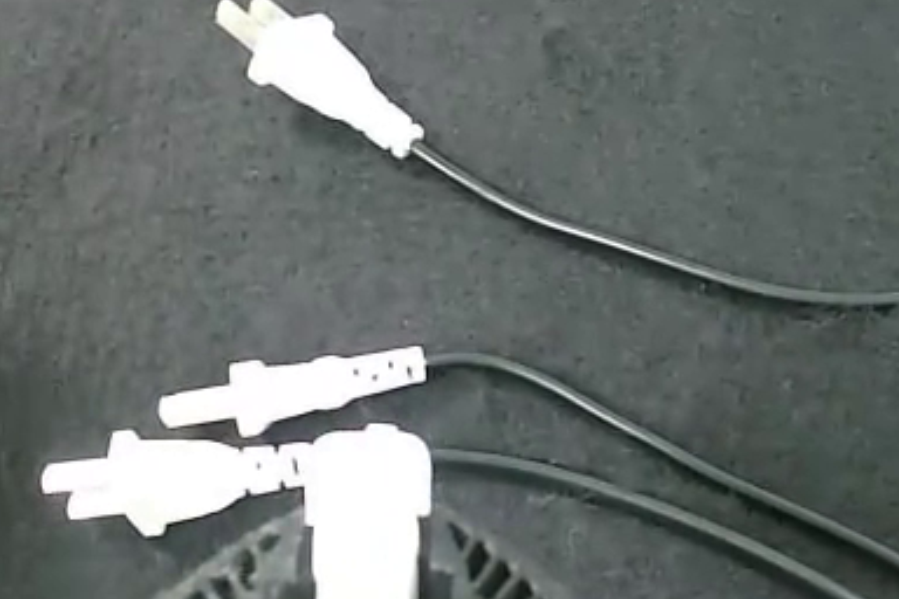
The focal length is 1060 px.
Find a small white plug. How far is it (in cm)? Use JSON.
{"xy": [263, 396], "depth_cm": 21.0}
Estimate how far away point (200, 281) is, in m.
0.236
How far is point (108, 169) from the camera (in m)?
0.250
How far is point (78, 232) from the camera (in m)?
0.246
